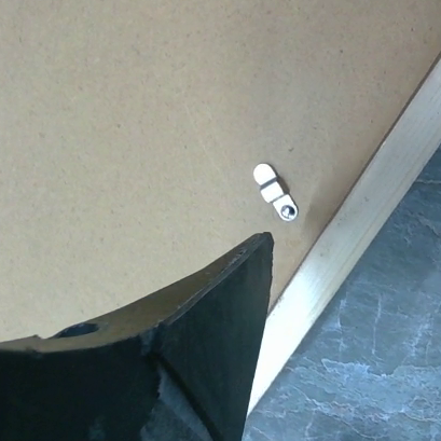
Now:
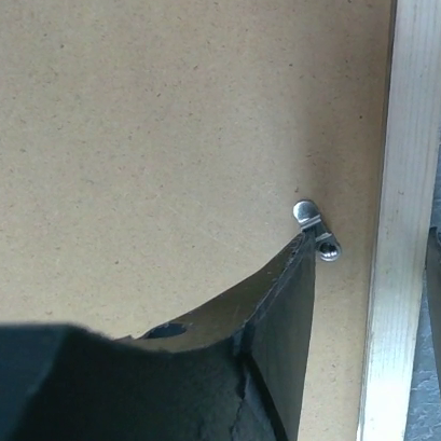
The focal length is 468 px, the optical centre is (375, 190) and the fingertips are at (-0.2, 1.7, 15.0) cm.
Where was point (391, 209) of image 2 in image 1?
[351, 207]
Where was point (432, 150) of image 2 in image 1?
[408, 181]
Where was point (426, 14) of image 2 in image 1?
out of view
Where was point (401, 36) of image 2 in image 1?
[433, 80]
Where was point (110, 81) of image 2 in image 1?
out of view
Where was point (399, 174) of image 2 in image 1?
[372, 183]
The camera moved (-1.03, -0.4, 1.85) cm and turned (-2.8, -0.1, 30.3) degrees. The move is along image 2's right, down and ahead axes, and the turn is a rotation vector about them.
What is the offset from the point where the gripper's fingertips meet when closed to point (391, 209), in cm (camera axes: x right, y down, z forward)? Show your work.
Same point in image 1: (351, 207)
Lens distortion: small
With the camera's turn undone = (351, 207) rotated by (2.8, 0.1, -30.3) degrees = (358, 195)
Disparity in x = 358 - 391 = -33 px
Pixels from centre = 358 - 375 = -17 px
Depth = (focal length × move right - pixels from centre × move ahead) / disparity = (468 × (-1.03) - (-17) × 1.85) / (-33) = (-482.04 - (-31.45)) / (-33) = -450.59 / (-33) = 13.7 cm
Right of the camera = (x - centre x) × depth / focal length = (391 - 375) × 13.7 / 468 = 0.5 cm
Down from the camera = (y - centre y) × depth / focal length = (209 - 190) × 13.7 / 468 = 0.6 cm
Offset = (right, down, depth) - fingertips = (0.5, 0.6, 13.7) - (-0.2, 1.7, 15.0) = (0.7, -1.1, -1.3) cm
Between the fingers? maybe
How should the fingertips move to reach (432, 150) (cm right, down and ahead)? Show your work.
Same point in image 1: (408, 181)
Lens distortion: small
With the camera's turn undone = (408, 181) rotated by (2.8, 0.1, -30.3) degrees = (394, 143)
Disparity in x = 394 - 432 = -38 px
Pixels from centre = 394 - 375 = 19 px
Depth = (focal length × move right - pixels from centre × move ahead) / disparity = (468 × (-1.03) - 19 × 1.85) / (-38) = (-482.04 - 35.15) / (-38) = -517.19 / (-38) = 13.6 cm
Right of the camera = (x - centre x) × depth / focal length = (432 - 375) × 13.6 / 468 = 1.7 cm
Down from the camera = (y - centre y) × depth / focal length = (150 - 190) × 13.6 / 468 = -1.2 cm
Offset = (right, down, depth) - fingertips = (1.7, -1.2, 13.6) - (-0.2, 1.7, 15.0) = (1.9, -2.9, -1.4) cm
Between the fingers? no
